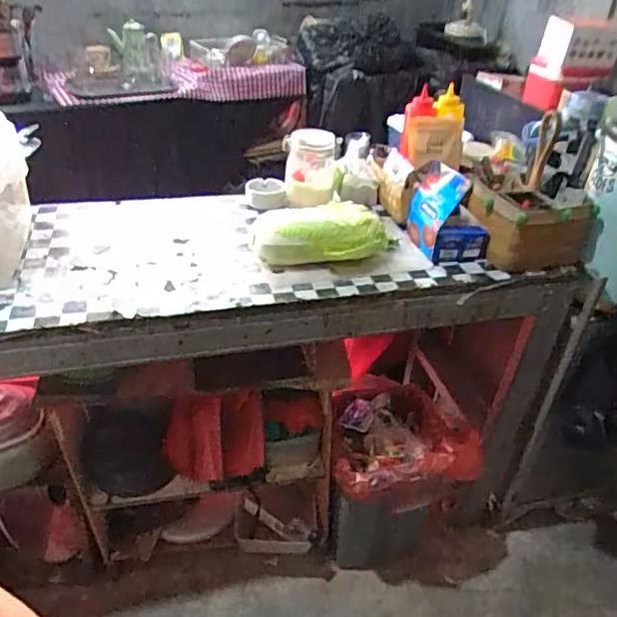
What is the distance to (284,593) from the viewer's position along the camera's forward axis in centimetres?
139.6

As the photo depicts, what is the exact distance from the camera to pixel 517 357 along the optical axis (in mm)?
1309

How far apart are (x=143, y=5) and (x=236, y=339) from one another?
68.82 inches

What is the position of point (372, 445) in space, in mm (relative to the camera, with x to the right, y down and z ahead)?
(149, 317, 1291)

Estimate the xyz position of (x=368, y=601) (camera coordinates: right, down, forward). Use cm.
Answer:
(15.2, 73.8, 140.9)

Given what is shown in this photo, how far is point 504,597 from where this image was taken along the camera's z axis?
1.442 metres

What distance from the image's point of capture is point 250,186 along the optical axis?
124.8 centimetres

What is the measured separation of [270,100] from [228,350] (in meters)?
1.837

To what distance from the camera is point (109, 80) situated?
2.174m

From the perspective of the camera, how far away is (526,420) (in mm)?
1373

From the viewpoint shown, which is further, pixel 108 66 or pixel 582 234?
pixel 108 66

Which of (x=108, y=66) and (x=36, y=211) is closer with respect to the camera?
(x=36, y=211)

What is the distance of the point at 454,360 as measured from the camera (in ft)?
6.159

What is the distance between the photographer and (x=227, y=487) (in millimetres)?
1291

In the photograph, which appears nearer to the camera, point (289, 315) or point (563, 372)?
point (289, 315)

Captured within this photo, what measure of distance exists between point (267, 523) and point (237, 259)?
69.1 centimetres

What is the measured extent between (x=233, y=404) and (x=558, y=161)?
930mm

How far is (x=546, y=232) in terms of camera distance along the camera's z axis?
107.3cm

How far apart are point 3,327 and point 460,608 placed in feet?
4.092

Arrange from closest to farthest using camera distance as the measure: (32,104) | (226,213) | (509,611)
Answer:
1. (226,213)
2. (509,611)
3. (32,104)

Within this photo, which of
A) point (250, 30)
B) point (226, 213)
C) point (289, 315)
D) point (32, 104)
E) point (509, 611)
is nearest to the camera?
point (289, 315)

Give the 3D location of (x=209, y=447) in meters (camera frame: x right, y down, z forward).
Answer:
(-0.217, 0.304, 1.220)

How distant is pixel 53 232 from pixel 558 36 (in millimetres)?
2357
